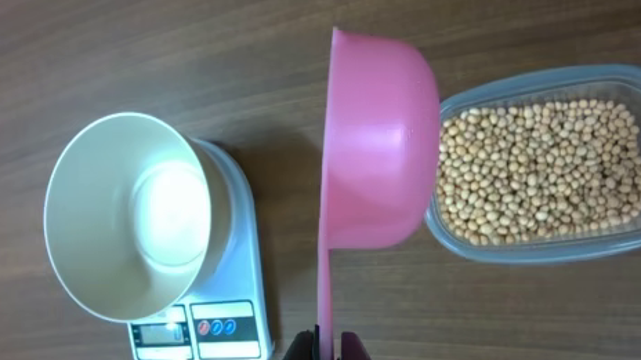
depth to pixel (230, 178): 0.406 metres
depth to pixel (91, 155): 0.391 metres
depth to pixel (61, 247): 0.387 metres
